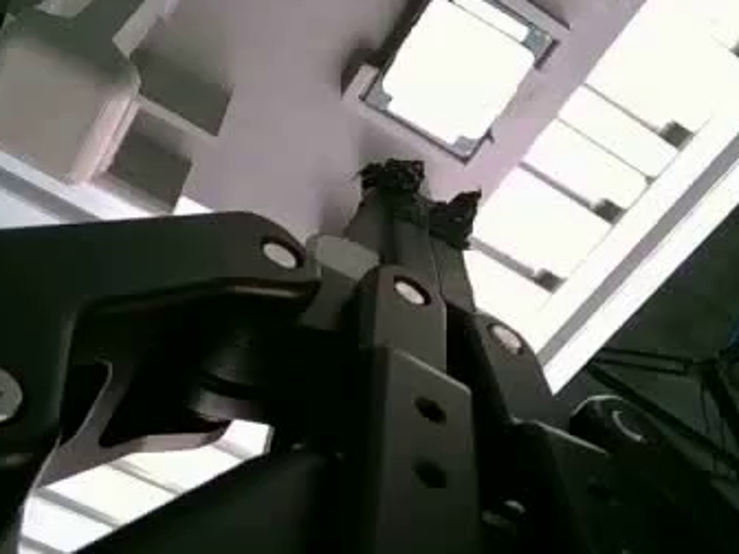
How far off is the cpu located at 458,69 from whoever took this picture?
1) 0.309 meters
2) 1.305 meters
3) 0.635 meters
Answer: 1)
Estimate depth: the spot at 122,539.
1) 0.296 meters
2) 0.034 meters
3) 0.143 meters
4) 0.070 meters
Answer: 4)
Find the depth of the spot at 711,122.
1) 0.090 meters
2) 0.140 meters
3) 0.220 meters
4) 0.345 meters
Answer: 4)
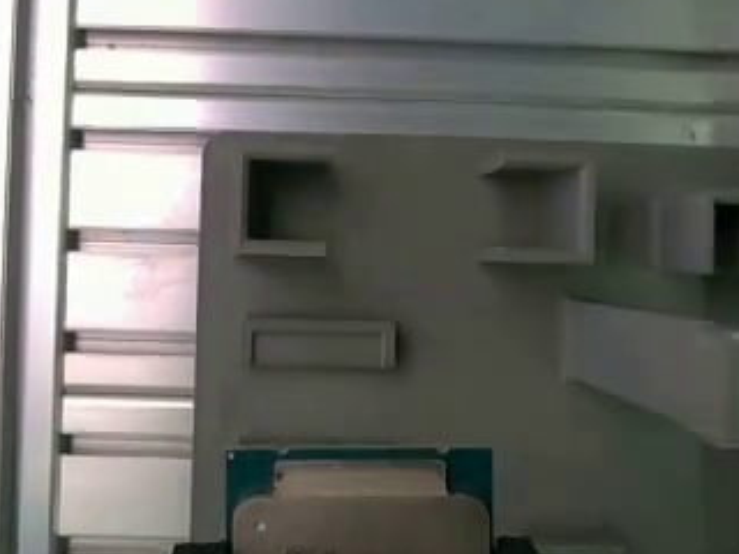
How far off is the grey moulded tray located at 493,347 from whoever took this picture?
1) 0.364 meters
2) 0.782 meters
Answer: 1)
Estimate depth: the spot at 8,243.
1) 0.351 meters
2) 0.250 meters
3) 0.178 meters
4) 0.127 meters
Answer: 1)
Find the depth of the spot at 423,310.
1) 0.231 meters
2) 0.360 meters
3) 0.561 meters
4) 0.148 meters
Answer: 2)
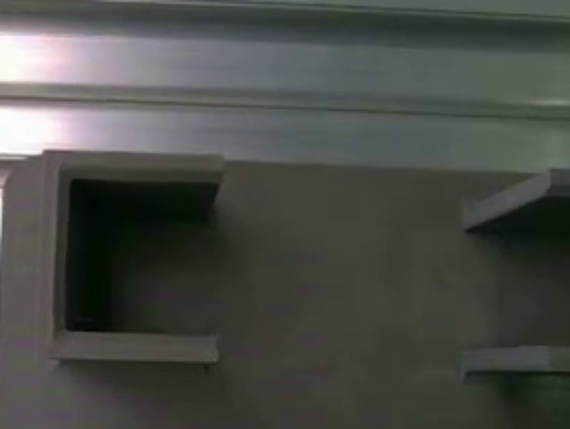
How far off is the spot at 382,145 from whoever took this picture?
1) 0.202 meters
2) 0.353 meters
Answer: 1)
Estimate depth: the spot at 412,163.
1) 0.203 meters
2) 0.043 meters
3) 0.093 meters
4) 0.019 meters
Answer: 1)
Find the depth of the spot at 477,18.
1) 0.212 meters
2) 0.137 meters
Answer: 1)
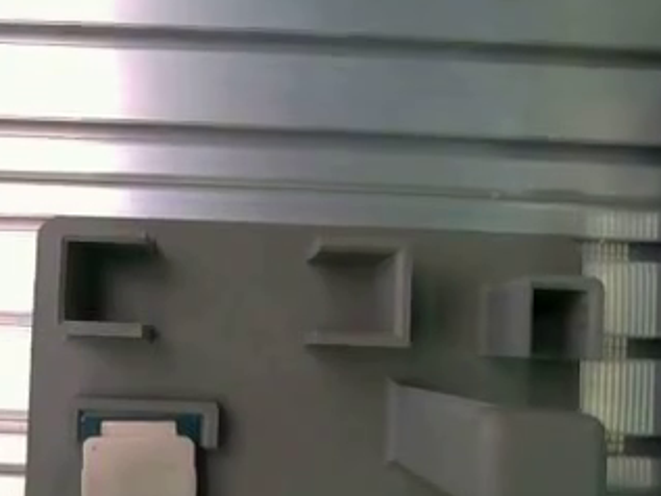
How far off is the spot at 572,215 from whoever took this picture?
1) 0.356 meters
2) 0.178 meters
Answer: 1)
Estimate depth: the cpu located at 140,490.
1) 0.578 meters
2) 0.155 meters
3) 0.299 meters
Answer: 3)
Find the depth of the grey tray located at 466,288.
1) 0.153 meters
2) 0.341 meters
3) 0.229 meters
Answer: 2)
